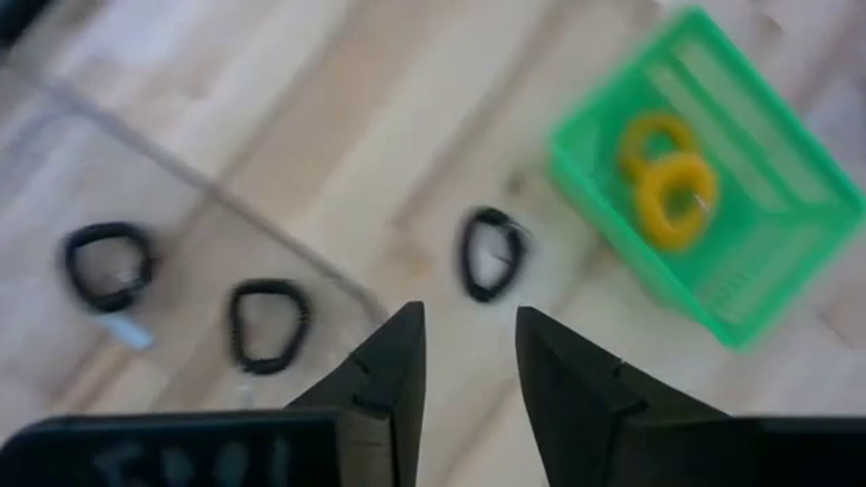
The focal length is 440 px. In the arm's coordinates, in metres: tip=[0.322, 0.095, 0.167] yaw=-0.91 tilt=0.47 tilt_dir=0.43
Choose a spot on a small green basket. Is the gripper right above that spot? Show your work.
Small green basket: pixel (792, 203)
Where the gripper would land: (426, 308)
Error right in the picture ≈ 0.226 m
Error up in the picture ≈ 0.063 m
Picture right, in the arm's axes = (cos(yaw), sin(yaw)) = (cos(-0.91), sin(-0.91)) = (0.614, -0.790)
Picture up, in the arm's axes = (-sin(yaw), cos(yaw)) = (0.790, 0.614)
Move = error right × picture right + error up × picture up = 0.226 × (0.614, -0.790) + 0.063 × (0.790, 0.614) = (0.189, -0.140) m
Goal = tip + move = (0.322, 0.095) + (0.189, -0.140) = (0.511, -0.045) m
Distance to move = √(0.189² + (-0.140)²) = 0.235 m
Lined up (within 0.02 m)? 0.235 ≥ 0.02, so no
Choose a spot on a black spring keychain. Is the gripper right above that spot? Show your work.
Black spring keychain: pixel (489, 217)
Where the gripper would land: (426, 308)
Error right in the picture ≈ 0.040 m
Error up in the picture ≈ 0.056 m
Picture right, in the arm's axes = (cos(yaw), sin(yaw)) = (cos(-0.91), sin(-0.91)) = (0.614, -0.790)
Picture up, in the arm's axes = (-sin(yaw), cos(yaw)) = (0.790, 0.614)
Move = error right × picture right + error up × picture up = 0.040 × (0.614, -0.790) + 0.056 × (0.790, 0.614) = (0.069, 0.003) m
Goal = tip + move = (0.322, 0.095) + (0.069, 0.003) = (0.391, 0.098) m
Distance to move = √(0.069² + 0.003²) = 0.069 m
Lined up (within 0.02 m)? 0.069 ≥ 0.02, so no
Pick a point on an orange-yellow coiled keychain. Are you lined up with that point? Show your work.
Orange-yellow coiled keychain: pixel (666, 176)
Where the gripper would land: (426, 308)
Error right in the picture ≈ 0.145 m
Error up in the picture ≈ 0.079 m
Picture right, in the arm's axes = (cos(yaw), sin(yaw)) = (cos(-0.91), sin(-0.91)) = (0.614, -0.790)
Picture up, in the arm's axes = (-sin(yaw), cos(yaw)) = (0.790, 0.614)
Move = error right × picture right + error up × picture up = 0.145 × (0.614, -0.790) + 0.079 × (0.790, 0.614) = (0.151, -0.066) m
Goal = tip + move = (0.322, 0.095) + (0.151, -0.066) = (0.473, 0.029) m
Distance to move = √(0.151² + (-0.066)²) = 0.165 m
Lined up (within 0.02 m)? 0.165 ≥ 0.02, so no
